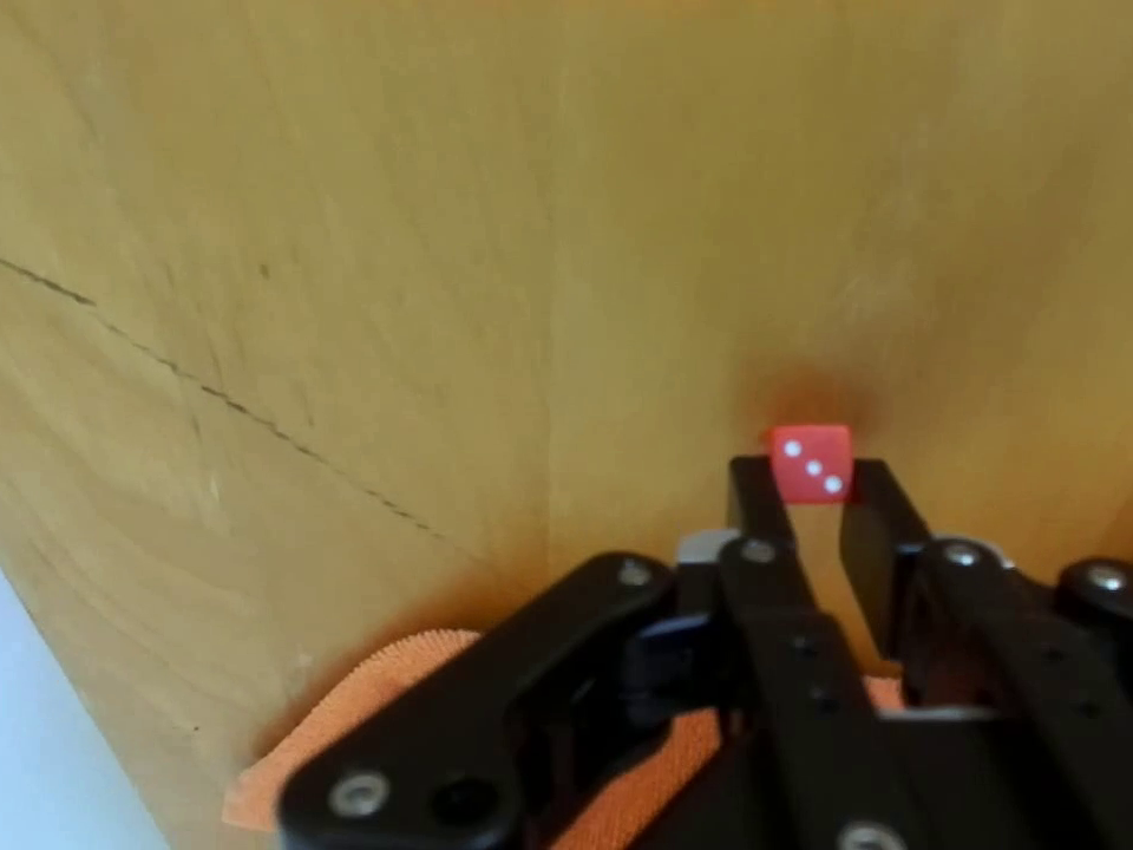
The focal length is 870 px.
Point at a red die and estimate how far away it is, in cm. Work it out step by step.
Position in the image: (814, 462)
Edges: (770, 464), (853, 464)
Size in pixels = 853 - 770 = 83 px
Real size ≈ 1.6 cm
Distance from the camera = focal length × real size / size in pixels = 870 × 1.6 / 83 = 16.8 cm
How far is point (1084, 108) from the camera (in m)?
0.13
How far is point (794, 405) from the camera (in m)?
0.17
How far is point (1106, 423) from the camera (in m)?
0.17
